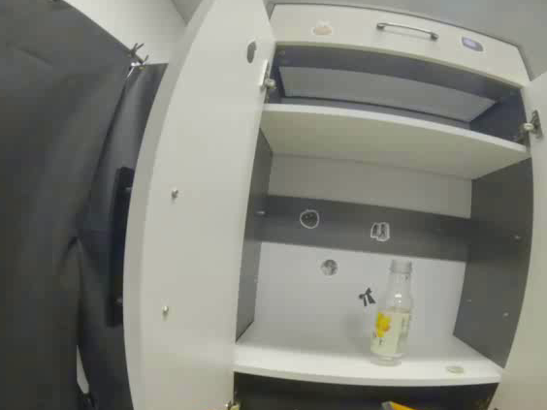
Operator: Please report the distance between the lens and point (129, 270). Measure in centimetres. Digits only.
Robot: 19.6
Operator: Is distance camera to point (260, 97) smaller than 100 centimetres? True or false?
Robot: true
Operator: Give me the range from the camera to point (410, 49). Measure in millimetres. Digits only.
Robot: 487
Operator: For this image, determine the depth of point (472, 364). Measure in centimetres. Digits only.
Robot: 44.3
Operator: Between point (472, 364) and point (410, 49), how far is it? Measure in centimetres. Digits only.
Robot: 71.6
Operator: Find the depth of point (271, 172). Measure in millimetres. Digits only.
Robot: 783
